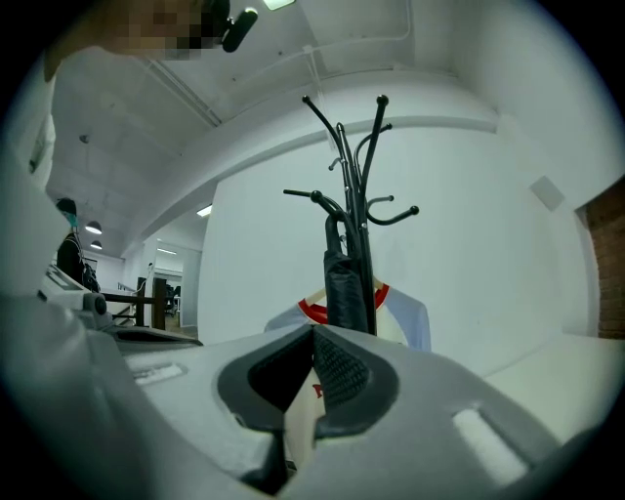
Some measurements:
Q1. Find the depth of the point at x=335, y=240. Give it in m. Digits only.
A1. 0.276

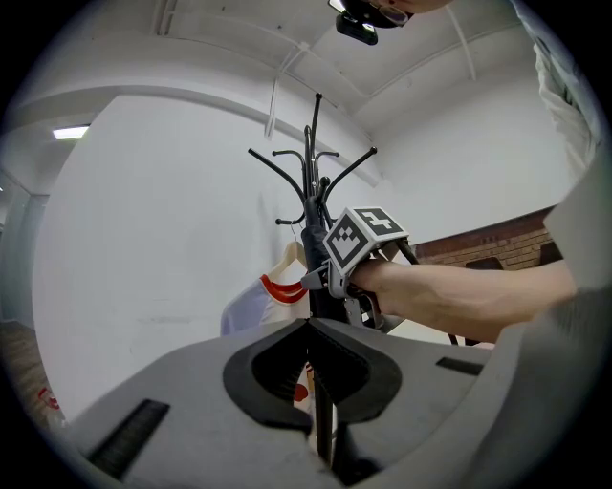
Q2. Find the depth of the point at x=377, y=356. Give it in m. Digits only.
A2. 0.053

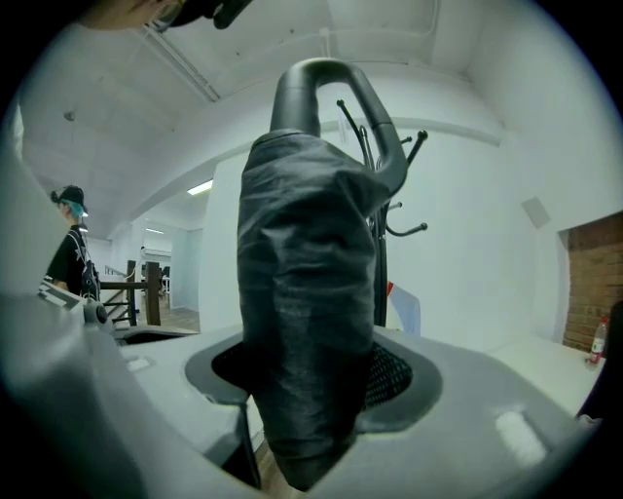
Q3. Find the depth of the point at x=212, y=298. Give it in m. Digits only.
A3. 0.854

